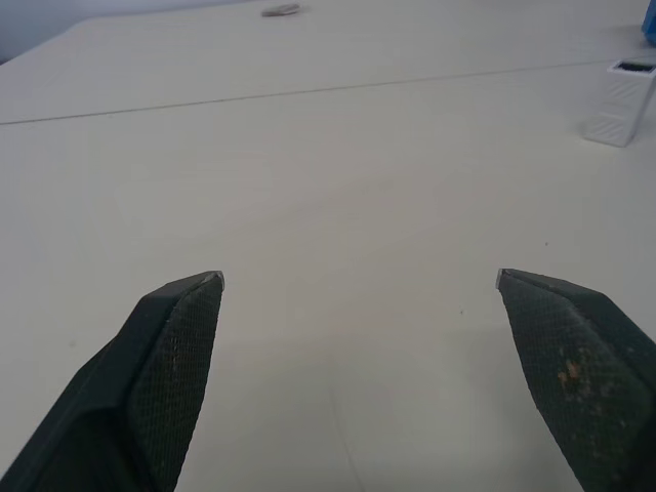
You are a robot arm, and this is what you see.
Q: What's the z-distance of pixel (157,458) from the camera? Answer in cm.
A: 6.3 centimeters
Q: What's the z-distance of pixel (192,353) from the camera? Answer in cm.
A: 8.0 centimeters
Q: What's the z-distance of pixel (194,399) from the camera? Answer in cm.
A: 8.0 centimeters
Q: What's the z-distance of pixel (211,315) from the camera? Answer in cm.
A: 9.4 centimeters
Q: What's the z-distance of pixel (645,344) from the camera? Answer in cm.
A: 6.2 centimeters
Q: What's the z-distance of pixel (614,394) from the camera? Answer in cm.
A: 6.1 centimeters
